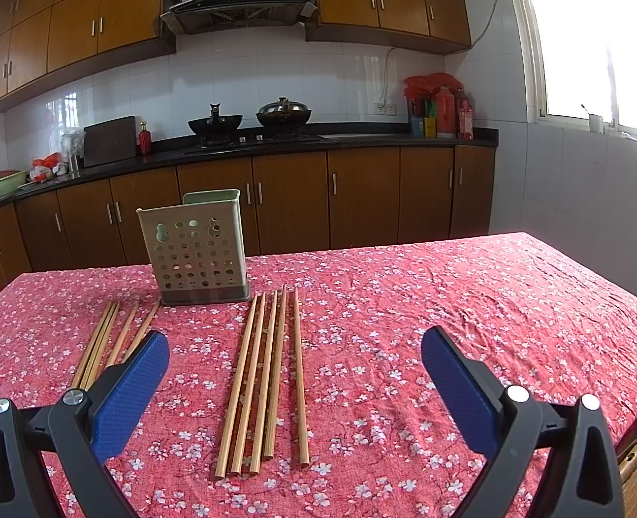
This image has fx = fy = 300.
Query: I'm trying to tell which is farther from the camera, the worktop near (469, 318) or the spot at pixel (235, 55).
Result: The spot at pixel (235, 55)
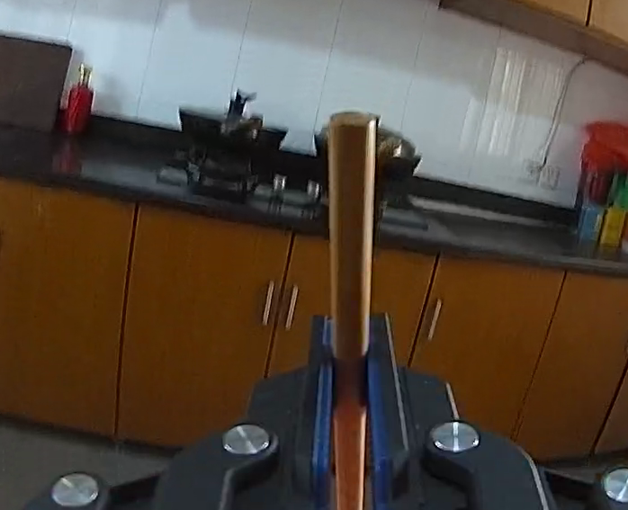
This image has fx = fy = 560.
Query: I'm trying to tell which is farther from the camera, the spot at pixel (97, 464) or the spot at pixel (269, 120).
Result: The spot at pixel (269, 120)
